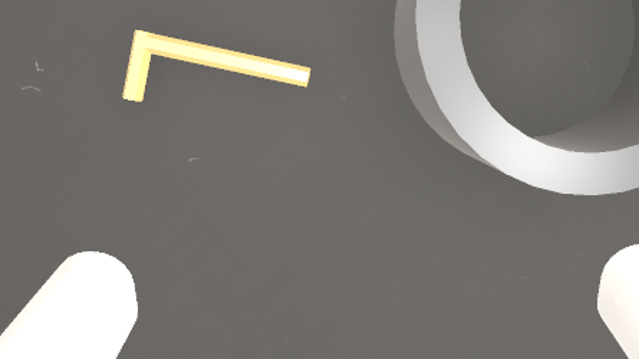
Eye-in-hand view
In the pointing direction, the distance still to close between the jaws and the hex key is 4.0 inches.
The distance from the camera to the spot at pixel (140, 333) comes out to 7.9 inches.
To face the hex key head-on, the hand should translate 2.0 inches left and 0.8 inches up.
Counting only the direction the gripper points, the spot at pixel (55, 104) is ahead of the jaw tips by 4.0 inches.
To point right at the spot at pixel (140, 333), the image-frame shift for the gripper is down.
